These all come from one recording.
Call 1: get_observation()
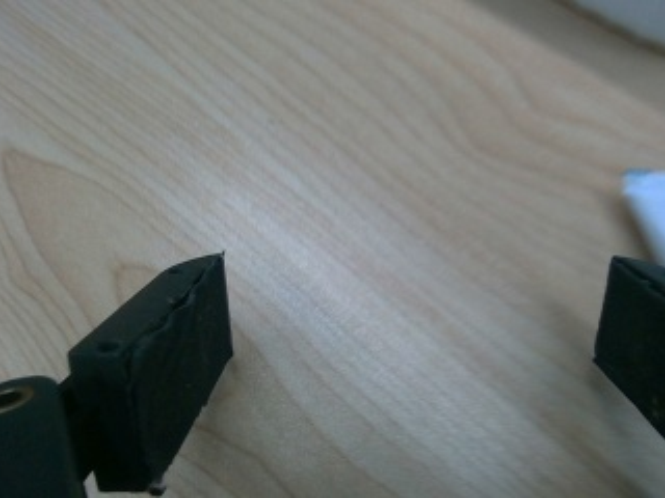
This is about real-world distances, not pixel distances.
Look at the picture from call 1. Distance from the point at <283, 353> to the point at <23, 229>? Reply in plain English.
It's about 8 centimetres.
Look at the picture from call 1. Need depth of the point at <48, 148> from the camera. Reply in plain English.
I'd estimate 14 centimetres.
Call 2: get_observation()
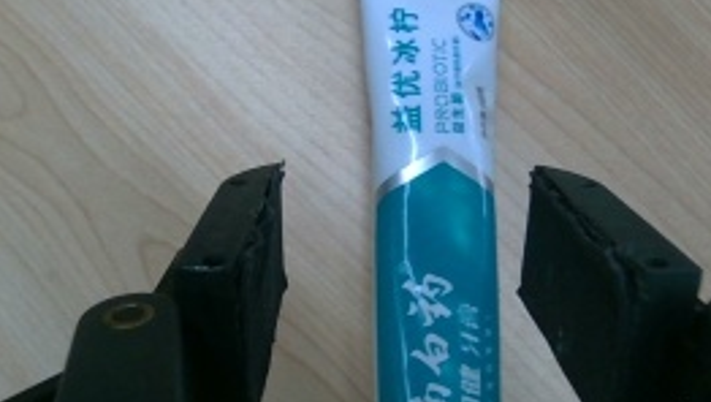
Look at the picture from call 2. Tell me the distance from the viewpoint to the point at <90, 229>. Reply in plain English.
I'd estimate 17 centimetres.
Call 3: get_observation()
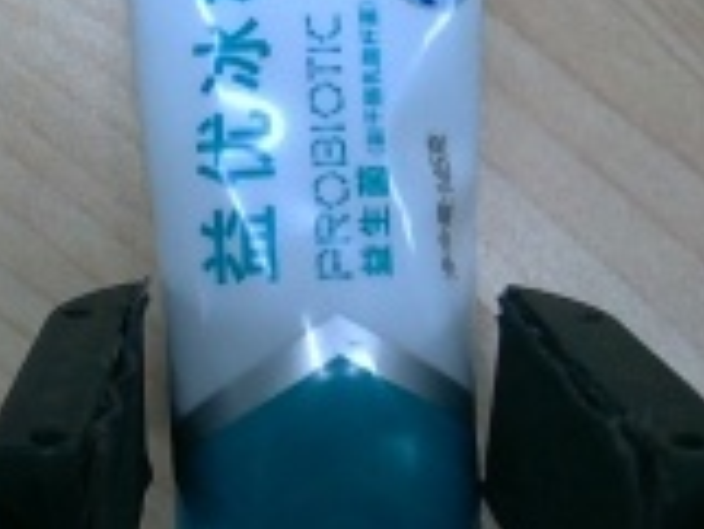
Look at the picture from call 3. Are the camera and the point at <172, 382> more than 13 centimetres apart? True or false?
False
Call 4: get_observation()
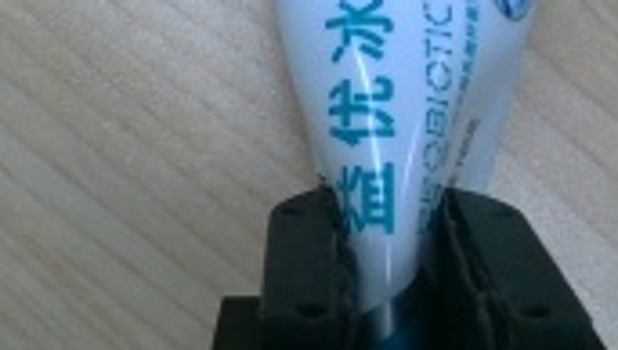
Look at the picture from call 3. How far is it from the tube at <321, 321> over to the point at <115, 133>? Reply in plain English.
I'd say 4 centimetres.
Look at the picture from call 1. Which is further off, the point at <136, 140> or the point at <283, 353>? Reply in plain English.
The point at <136, 140> is further.
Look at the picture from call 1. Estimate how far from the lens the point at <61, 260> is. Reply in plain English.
It's roughly 12 centimetres from the lens.
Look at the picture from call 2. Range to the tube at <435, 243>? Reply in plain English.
Around 15 centimetres.
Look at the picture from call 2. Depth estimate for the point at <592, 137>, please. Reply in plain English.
18 centimetres, roughly.
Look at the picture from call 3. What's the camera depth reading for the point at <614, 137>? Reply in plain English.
Somewhere near 12 centimetres.
